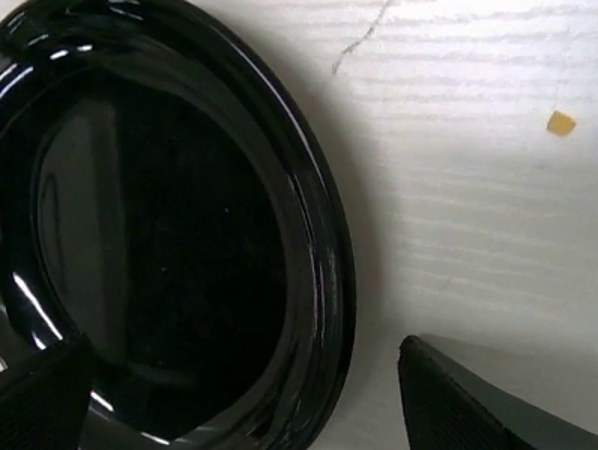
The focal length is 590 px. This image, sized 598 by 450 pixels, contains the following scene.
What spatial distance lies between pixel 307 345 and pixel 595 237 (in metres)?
0.069

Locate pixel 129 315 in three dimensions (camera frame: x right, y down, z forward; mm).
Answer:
(-54, 29, 184)

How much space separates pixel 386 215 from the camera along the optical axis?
146 millimetres

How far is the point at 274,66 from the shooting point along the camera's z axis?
152 mm

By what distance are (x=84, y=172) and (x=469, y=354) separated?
0.397 feet

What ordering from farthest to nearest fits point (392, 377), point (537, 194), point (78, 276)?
1. point (78, 276)
2. point (392, 377)
3. point (537, 194)

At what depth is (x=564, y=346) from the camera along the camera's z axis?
13.3 centimetres

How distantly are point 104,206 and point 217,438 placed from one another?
0.077 m

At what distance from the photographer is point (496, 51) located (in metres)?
0.127

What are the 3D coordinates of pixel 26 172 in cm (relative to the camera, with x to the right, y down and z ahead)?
(-8.7, -1.7, 18.5)

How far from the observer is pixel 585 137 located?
0.403ft

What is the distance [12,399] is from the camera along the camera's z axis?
0.095 metres

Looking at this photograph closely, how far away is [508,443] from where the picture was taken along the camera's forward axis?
8.0 centimetres

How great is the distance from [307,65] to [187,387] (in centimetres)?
10.0

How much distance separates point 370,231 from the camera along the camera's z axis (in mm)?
149

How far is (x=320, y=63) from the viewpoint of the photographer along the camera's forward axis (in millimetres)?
146

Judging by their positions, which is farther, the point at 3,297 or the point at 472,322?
the point at 3,297

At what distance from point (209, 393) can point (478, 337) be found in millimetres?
80

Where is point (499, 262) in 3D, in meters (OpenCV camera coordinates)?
(0.046, 0.009, 0.136)

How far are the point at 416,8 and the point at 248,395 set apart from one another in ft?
0.349

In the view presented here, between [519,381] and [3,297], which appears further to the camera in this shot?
[3,297]

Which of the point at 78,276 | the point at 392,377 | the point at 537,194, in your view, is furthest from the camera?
the point at 78,276

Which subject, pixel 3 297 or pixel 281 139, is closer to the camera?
pixel 281 139
